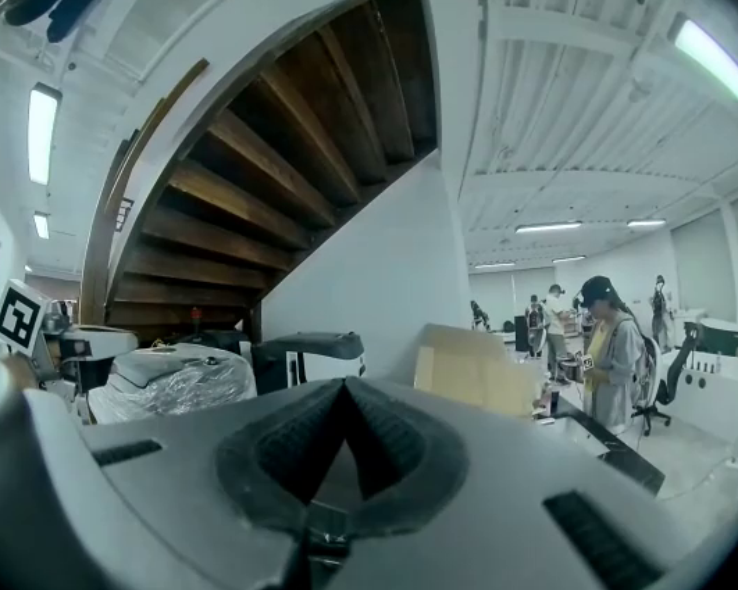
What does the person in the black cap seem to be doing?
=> Standing and handling something at a table
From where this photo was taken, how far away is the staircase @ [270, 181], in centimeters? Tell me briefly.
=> 89 centimetres from the camera.
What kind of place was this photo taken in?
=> A white-walled indoor workspace
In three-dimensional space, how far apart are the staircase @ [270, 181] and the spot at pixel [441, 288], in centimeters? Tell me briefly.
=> About 131 centimetres.
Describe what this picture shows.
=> A wide-angle view past dark gripper jaws shows a bright workspace with the underside of a brown wooden staircase, a plastic-wrapped object, a cardboard piece, and several people, including one in a black cap standing near a table.
